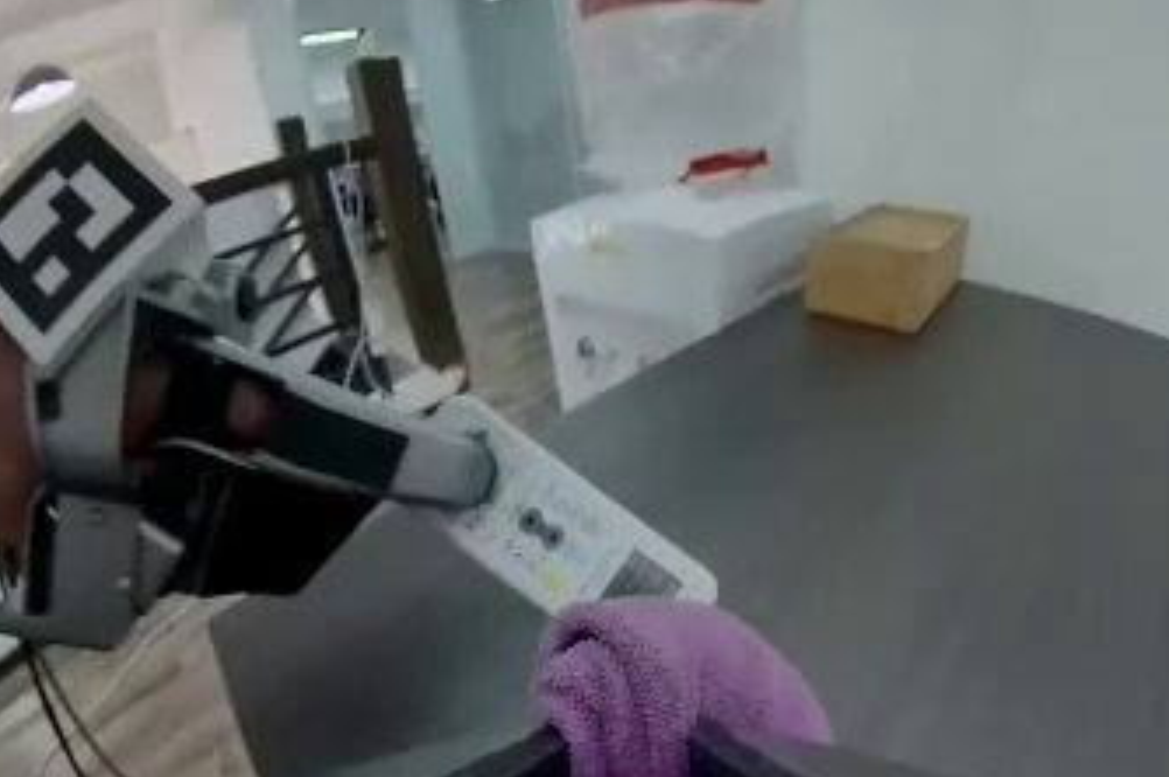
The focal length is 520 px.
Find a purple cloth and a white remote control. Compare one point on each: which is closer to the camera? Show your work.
Purple cloth: at (624, 673), depth ≈ 10.1 cm
White remote control: at (547, 533), depth ≈ 18.3 cm
Comparison: 10.1 < 18.3
Closer to the camera: purple cloth
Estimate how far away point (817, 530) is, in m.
0.263
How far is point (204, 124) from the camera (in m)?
2.975
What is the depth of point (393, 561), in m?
0.272
